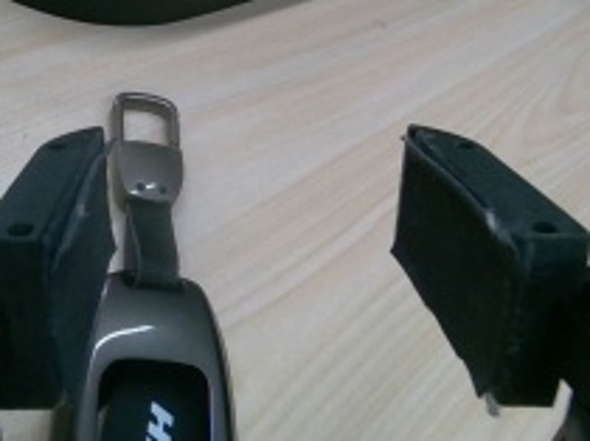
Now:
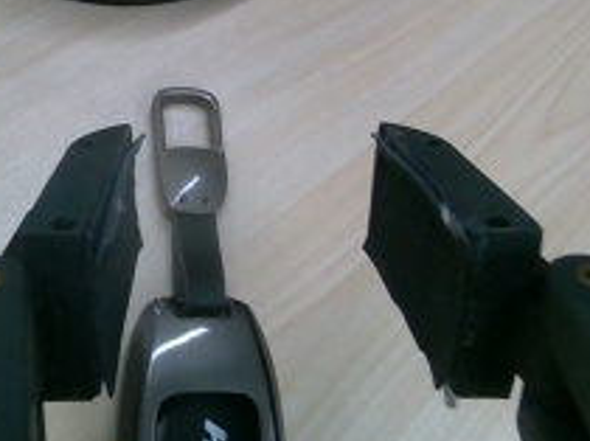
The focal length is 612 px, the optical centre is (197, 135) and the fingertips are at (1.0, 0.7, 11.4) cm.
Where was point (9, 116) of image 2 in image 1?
out of view
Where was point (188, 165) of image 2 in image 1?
[147, 157]
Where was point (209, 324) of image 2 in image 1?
[160, 297]
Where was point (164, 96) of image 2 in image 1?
[125, 99]
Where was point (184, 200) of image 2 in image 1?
[140, 189]
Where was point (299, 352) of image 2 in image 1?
[250, 351]
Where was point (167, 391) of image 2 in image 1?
[113, 357]
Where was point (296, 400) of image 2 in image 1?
[248, 398]
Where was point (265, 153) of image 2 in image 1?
[221, 162]
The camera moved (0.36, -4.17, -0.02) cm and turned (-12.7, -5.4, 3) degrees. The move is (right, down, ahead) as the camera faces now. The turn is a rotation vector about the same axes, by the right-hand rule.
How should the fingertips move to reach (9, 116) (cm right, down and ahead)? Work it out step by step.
Same point in image 1: out of view, so can't triangulate
Estimated depth ≈ 18.1 cm
Right of the camera = (x − centre x) × depth ÷ focal length = (9 − 197) × 18.1 ÷ 612 = -5.6 cm
Down from the camera = (y − centre y) × depth ÷ focal length = (116 − 135) × 18.1 ÷ 612 = -0.6 cm
From the fingertips = (right, down, depth) − fingertips = (-5.6, -0.6, 18.1) − (1.0, 0.7, 11.4) = (-6.6, -1.3, 6.7) cm
Would the fingertips close on that exact spot? no
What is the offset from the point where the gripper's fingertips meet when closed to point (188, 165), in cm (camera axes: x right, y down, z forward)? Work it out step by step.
Same point in image 1: (147, 157)
Lens distortion: small
With the camera's turn undone = (147, 157) rotated by (12.7, 5.4, -3) degrees = (202, 21)
Disparity in y = 21 − 165 = -144 px
Pixels from centre = 21 − 135 = -114 px
Depth = (focal length × move down − pixels from centre × move ahead) ÷ disparity = (612 × (-4.17) − (-114) × (-0.02)) ÷ (-144) = (-2552.04 − 2.28) ÷ (-144) = -2554.32 ÷ (-144) = 17.7 cm
Right of the camera = (x − centre x) × depth ÷ focal length = (188 − 197) × 17.7 ÷ 612 = -0.3 cm
Down from the camera = (y − centre y) × depth ÷ focal length = (165 − 135) × 17.7 ÷ 612 = 0.9 cm
From the fingertips = (right, down, depth) − fingertips = (-0.3, 0.9, 17.7) − (1.0, 0.7, 11.4) = (-1.3, 0.2, 6.3) cm
Would the fingertips close on that exact spot? no
